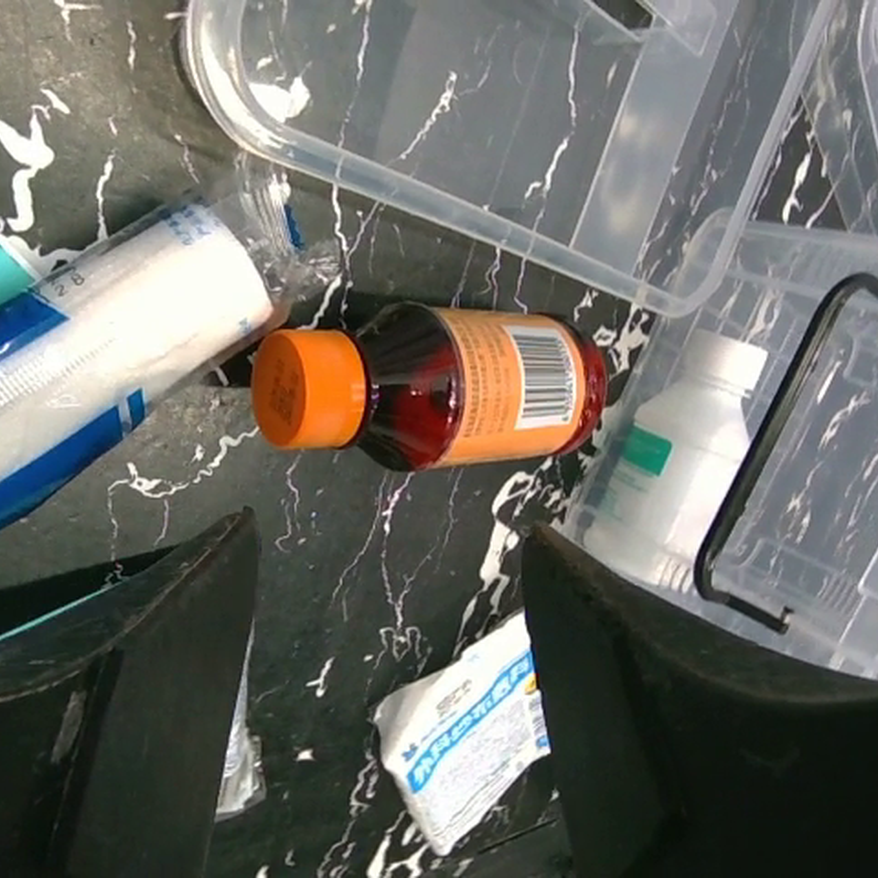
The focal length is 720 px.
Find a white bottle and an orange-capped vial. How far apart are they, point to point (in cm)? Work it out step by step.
White bottle: at (686, 443), depth ≈ 27.0 cm
Orange-capped vial: at (434, 385), depth ≈ 17.4 cm
Gap in the image plane ≈ 10.2 cm
Depth gap = 27.0 - 17.4 = 9.6 cm
Total distance = sqrt(gap in the image plane^2 + depth gap^2) = sqrt(10.2^2 + 9.6^2) = 14.0 cm
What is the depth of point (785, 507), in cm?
23.1
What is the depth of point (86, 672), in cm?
7.2
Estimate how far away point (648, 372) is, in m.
0.293
